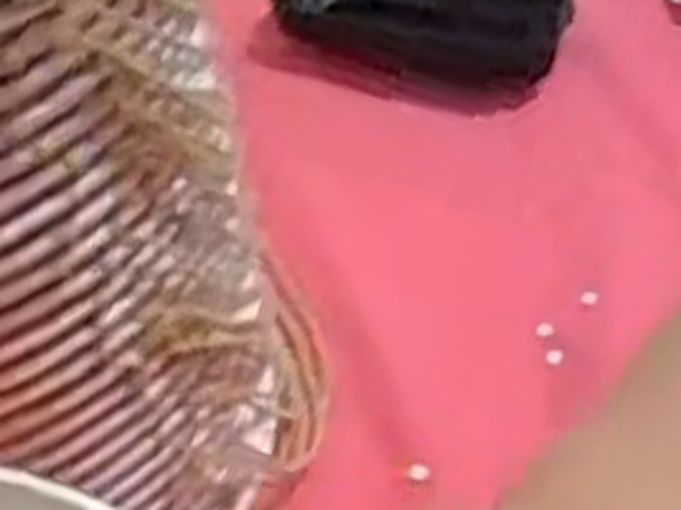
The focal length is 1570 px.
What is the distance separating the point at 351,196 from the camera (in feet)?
1.938

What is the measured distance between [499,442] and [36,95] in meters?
0.322

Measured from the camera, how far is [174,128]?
0.354 m

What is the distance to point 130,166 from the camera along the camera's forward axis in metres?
0.341

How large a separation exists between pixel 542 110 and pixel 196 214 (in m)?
0.245

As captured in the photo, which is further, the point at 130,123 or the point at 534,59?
the point at 534,59

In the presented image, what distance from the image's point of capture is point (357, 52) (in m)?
0.597

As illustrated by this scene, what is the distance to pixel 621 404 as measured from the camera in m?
0.333

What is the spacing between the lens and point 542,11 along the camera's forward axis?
0.585 meters

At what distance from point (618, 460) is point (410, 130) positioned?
30.0 centimetres

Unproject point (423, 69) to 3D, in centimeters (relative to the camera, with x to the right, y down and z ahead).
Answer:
(3.1, -7.0, 59.6)

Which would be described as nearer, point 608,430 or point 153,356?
point 608,430

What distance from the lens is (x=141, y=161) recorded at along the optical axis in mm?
343

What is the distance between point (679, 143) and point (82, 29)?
34.6 cm

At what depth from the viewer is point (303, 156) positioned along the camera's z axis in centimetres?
58.9

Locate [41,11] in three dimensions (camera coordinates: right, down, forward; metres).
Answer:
(-0.056, -0.046, 0.300)

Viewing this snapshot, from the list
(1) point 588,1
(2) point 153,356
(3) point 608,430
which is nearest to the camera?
(3) point 608,430

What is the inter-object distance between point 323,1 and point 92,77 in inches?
11.56

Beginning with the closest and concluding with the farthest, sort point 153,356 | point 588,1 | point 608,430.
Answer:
point 608,430, point 153,356, point 588,1

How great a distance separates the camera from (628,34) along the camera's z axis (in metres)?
0.593

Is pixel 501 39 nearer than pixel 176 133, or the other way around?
pixel 176 133

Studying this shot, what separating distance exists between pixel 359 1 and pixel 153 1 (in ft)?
0.916

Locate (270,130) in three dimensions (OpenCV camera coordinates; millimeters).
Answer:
(-26, -46, 587)
